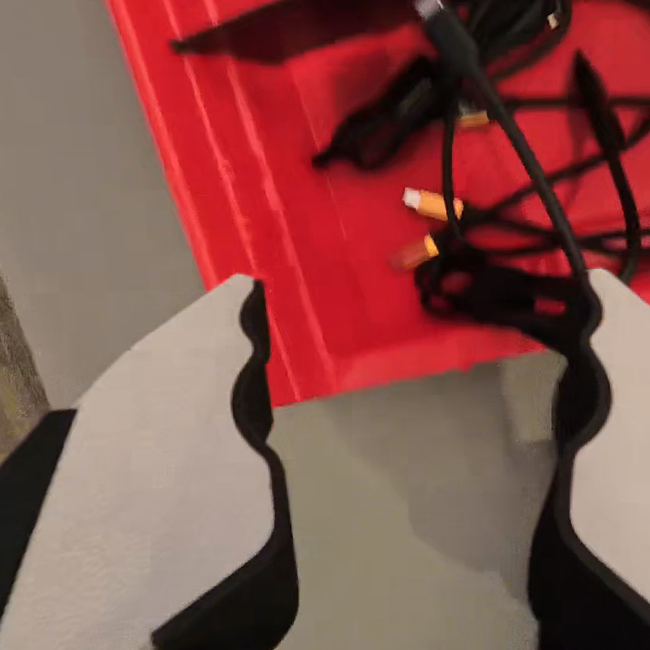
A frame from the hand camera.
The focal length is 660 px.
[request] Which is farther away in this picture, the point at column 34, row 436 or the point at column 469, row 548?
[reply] point at column 469, row 548
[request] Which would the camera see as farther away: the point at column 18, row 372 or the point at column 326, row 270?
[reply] point at column 18, row 372
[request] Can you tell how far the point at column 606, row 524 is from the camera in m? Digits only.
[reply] 0.070
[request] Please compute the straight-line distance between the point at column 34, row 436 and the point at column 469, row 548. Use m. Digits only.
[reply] 0.297
